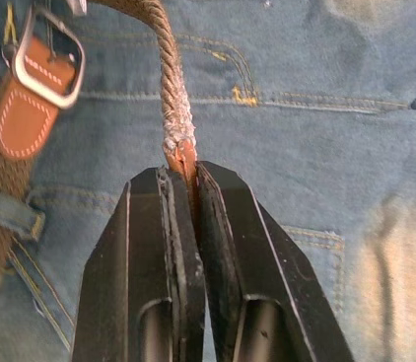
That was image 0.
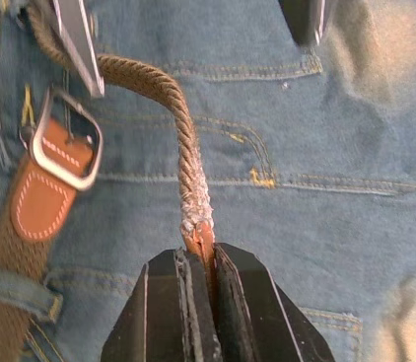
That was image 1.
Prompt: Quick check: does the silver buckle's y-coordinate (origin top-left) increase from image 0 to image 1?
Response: Yes

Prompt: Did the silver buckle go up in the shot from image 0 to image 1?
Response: No

